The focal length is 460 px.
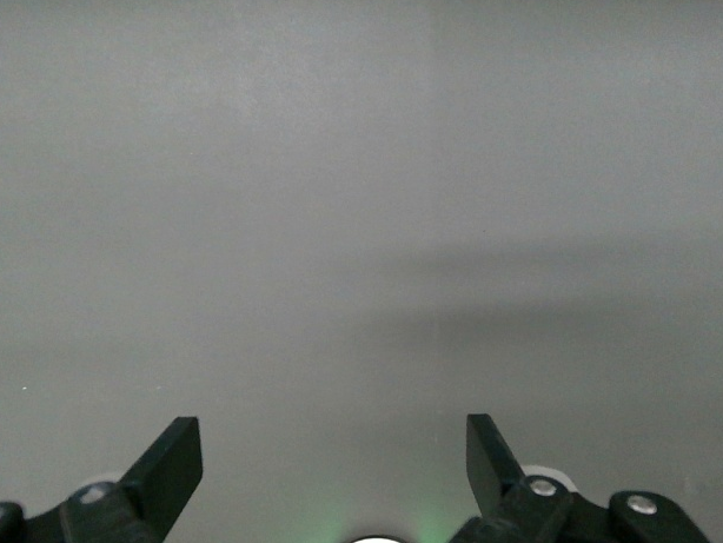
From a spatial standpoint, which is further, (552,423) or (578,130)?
(552,423)

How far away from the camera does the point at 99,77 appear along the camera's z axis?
52.4cm

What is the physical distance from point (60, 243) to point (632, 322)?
73.9 centimetres

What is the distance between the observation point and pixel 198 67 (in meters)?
0.519

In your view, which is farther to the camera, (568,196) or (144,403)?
(144,403)

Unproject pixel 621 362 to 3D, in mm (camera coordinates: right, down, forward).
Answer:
(343, 120, 596)

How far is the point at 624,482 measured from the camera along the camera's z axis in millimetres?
643

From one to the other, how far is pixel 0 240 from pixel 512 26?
671mm

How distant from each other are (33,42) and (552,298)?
0.685 metres

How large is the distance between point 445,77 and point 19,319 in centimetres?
62.7

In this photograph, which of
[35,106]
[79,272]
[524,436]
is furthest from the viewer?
[524,436]

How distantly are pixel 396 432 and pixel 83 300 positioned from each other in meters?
0.455

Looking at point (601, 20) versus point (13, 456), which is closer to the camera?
point (601, 20)

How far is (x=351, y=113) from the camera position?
0.526m

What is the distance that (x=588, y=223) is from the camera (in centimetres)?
55.1

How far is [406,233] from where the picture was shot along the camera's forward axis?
0.560 metres

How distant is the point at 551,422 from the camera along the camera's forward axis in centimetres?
62.2

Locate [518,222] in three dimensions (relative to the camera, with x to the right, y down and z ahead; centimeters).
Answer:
(19.1, -6.0, 55.3)

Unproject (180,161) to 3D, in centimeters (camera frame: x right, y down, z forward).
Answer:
(-21.7, -13.1, 54.6)

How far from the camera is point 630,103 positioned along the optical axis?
514 millimetres

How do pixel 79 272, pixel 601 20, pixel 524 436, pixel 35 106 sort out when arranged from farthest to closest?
pixel 524 436
pixel 79 272
pixel 35 106
pixel 601 20

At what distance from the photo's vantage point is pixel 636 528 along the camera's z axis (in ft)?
0.294

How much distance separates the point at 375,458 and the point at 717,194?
21.71 inches
